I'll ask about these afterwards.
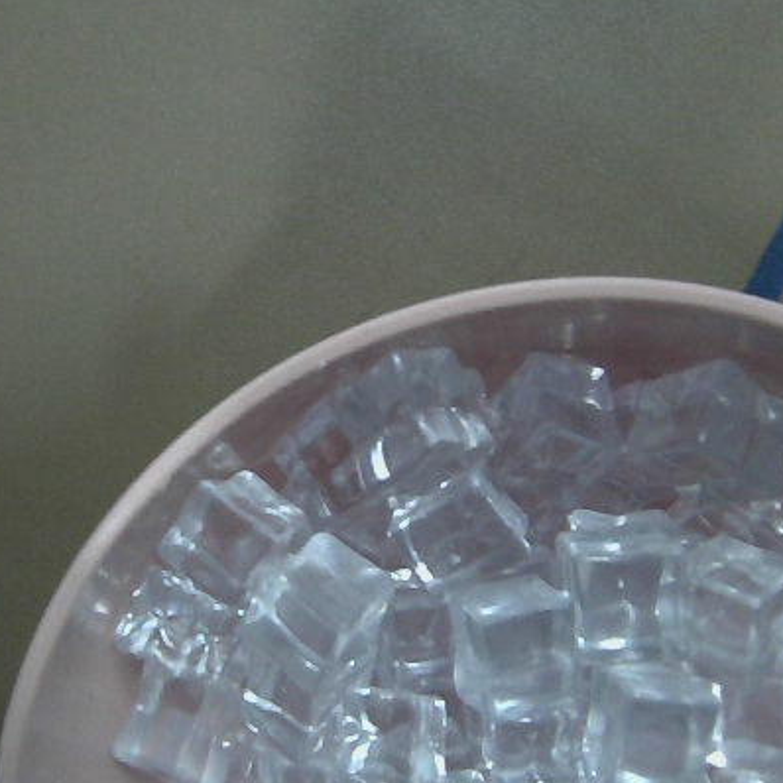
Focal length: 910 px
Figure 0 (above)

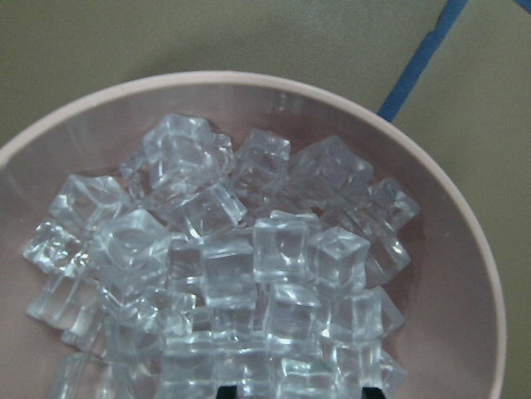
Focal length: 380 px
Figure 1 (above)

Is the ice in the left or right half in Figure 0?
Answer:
Left
